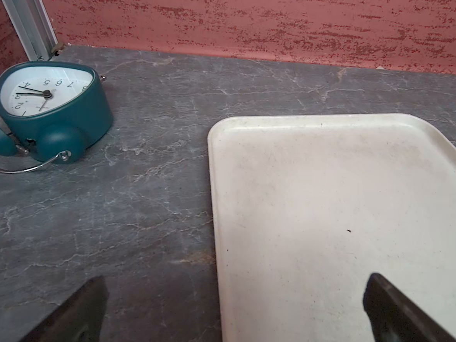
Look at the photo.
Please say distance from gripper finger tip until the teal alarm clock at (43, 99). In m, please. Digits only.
0.232
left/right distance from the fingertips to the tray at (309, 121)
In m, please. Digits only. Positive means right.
0.089
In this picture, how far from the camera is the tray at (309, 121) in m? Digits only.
0.305
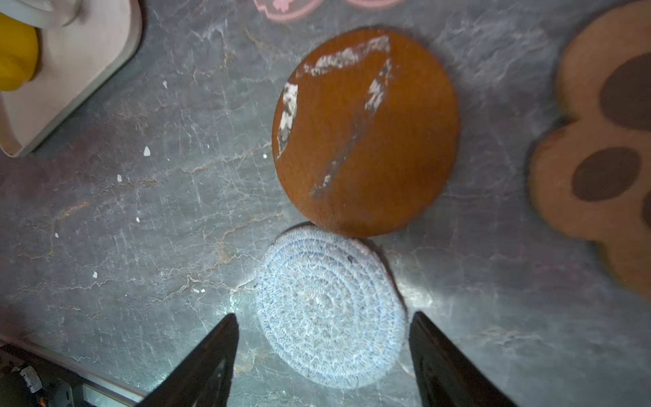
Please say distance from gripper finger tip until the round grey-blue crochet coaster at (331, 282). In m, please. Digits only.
0.063
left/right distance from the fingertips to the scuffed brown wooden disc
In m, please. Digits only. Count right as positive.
0.028
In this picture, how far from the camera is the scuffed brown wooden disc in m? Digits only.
0.130
